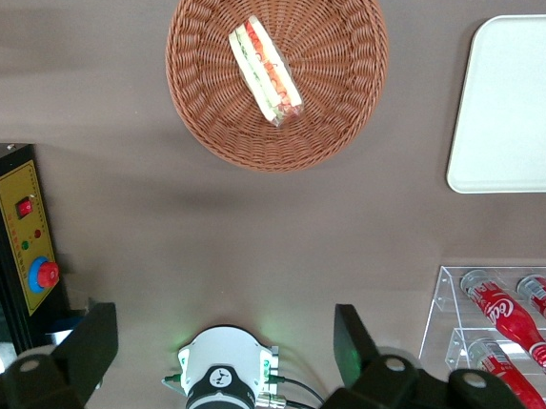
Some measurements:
Comparing the tray with the sandwich, the nearer to the camera is the sandwich.
The true width of the sandwich is 5.4 cm.
The estimated depth of the basket from the camera is 53.7 cm.
Straight-line distance, the sandwich seen at column 266, row 70 to the basket seen at column 206, row 118: 12.6 cm.
